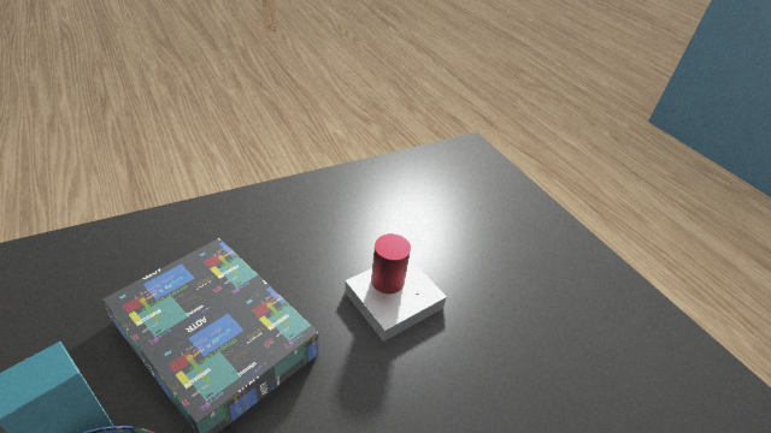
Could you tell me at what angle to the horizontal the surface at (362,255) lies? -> ~0 degrees.
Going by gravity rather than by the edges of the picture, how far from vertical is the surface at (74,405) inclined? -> ~0 degrees.
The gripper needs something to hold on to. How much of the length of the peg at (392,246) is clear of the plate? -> ~6.6 cm.
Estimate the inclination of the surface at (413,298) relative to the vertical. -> ~89 degrees.
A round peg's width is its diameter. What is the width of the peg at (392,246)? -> ~4.6 cm.
